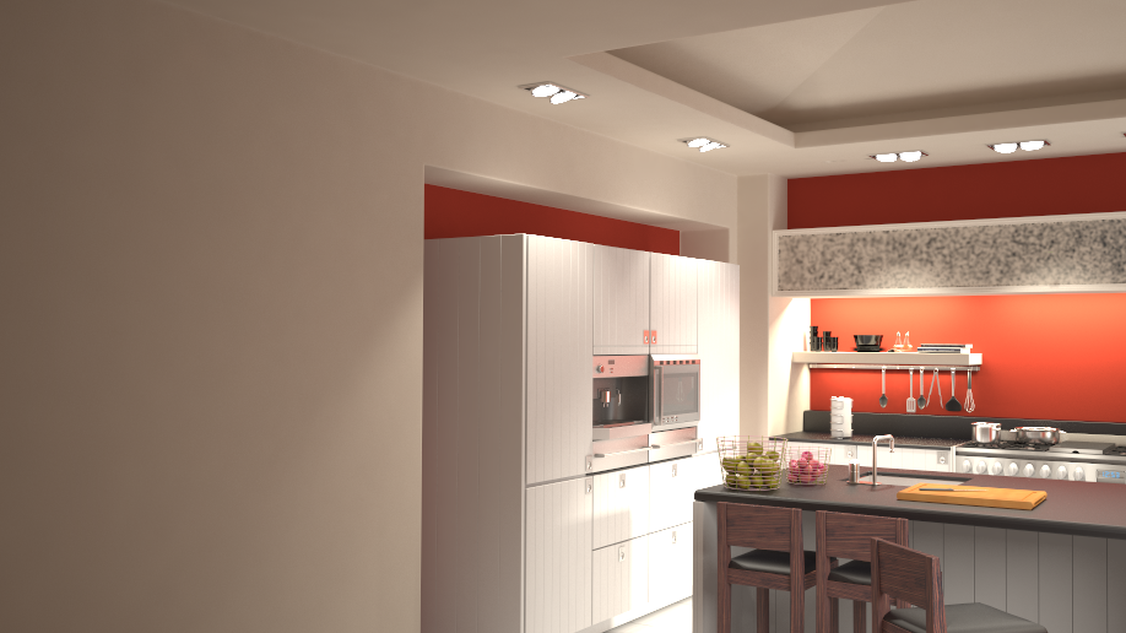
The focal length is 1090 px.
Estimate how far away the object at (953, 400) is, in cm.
826.0
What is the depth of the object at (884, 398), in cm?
846.7
